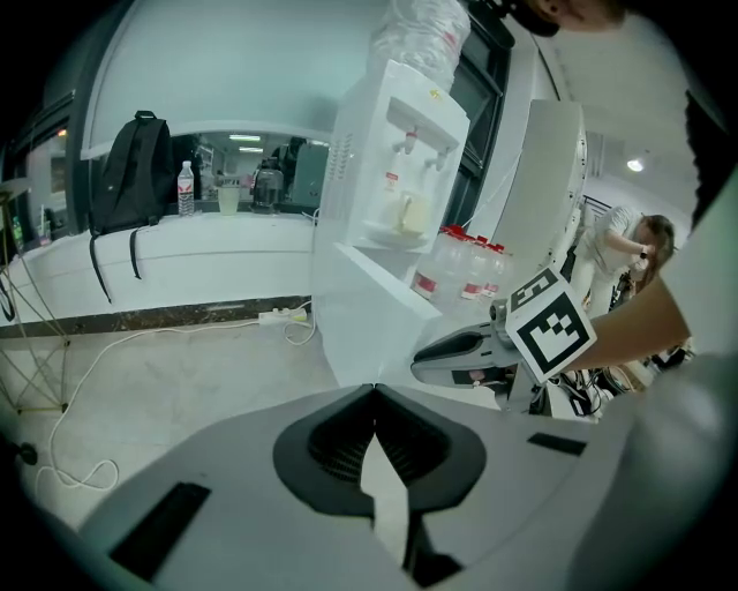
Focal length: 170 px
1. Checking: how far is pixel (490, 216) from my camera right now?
46.1in from the camera.
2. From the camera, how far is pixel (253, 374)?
I'd estimate 17.5in.
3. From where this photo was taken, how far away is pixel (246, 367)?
It's roughly 18.0in from the lens.
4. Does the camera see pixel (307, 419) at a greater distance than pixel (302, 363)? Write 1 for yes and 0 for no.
0
